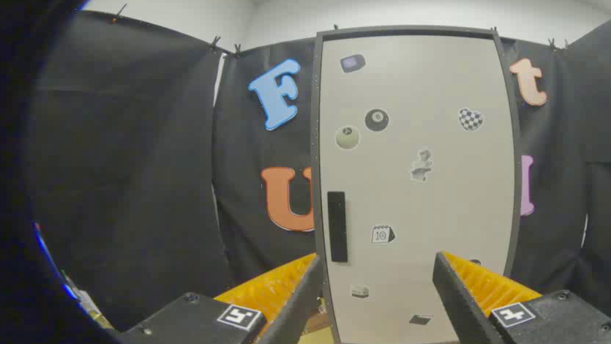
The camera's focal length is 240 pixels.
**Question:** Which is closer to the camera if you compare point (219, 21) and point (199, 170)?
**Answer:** point (199, 170)

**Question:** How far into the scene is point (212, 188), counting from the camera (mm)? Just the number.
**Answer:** 1196

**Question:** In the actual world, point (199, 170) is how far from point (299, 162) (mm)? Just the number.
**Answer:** 530

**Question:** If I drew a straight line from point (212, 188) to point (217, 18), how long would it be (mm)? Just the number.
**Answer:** 1389

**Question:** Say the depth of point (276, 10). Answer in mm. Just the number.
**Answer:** 1484

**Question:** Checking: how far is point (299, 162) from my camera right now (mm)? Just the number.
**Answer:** 1047

